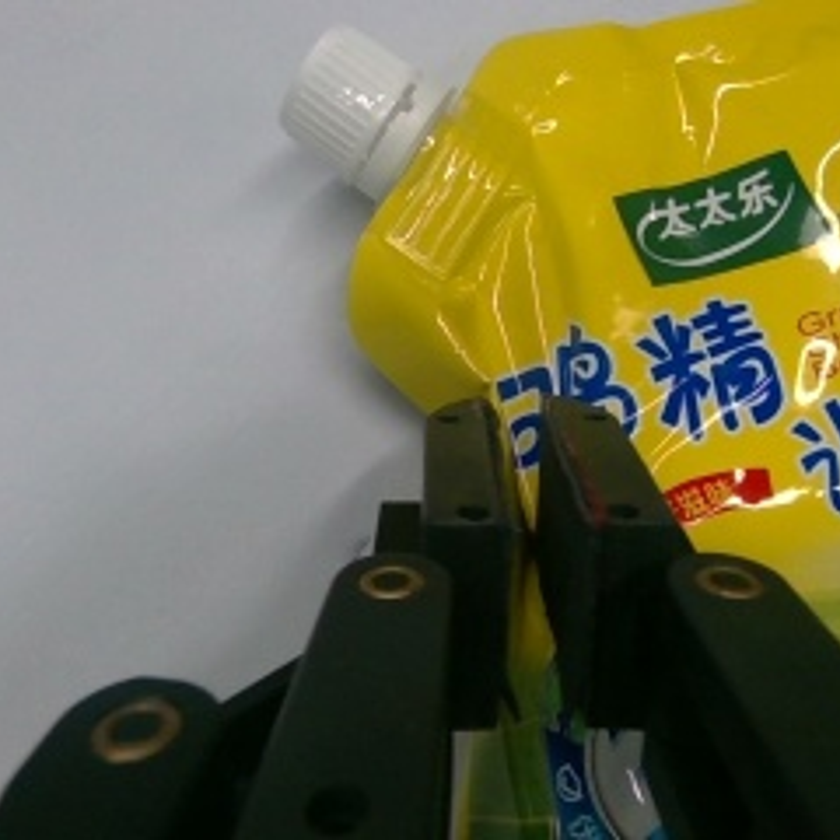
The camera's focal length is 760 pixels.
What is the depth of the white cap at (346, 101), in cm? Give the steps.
True size ≈ 2.1 cm
Edges: (302, 71), (415, 147)
Size in the image = √((415 - 302)² + (147 - 71)²) = 136 px
Distance = focal length · true size / size in the image = 760 · 2.1 / 136 = 11.7 cm
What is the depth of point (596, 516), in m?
0.076
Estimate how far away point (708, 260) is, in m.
0.124
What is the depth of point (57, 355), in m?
0.124
